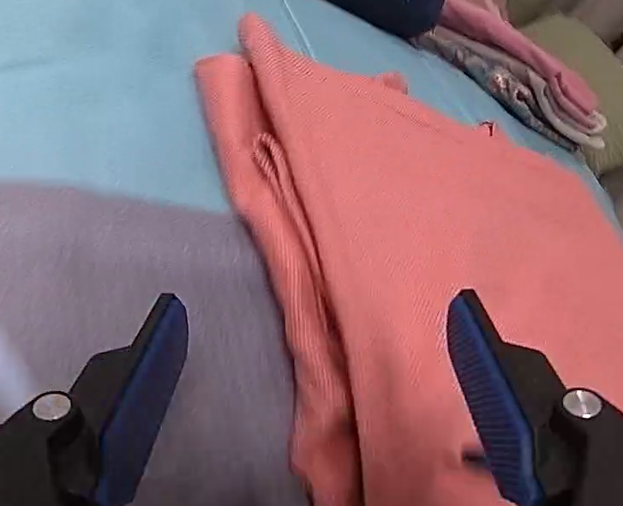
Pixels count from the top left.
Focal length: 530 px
- point (404, 484) or point (64, 414) nearer to camera
Reply in plain English.
- Point (64, 414) is nearer the lens.
- Say the depth of point (429, 504). Reply in plain English.
- Around 5.5 inches.
- closer to camera: point (257, 162) or point (314, 282)? Reply in plain English.
- It's point (314, 282).
- How far does the camera sit from point (125, 142)? Reply in plain English.
- 7.0 inches, roughly.
- Is point (57, 116) less than 13 inches away from where the picture was taken?
- yes
- Roughly how far is point (125, 142) from point (429, 504) in the actual scene? Reply in plain English.
- approx 6.1 inches
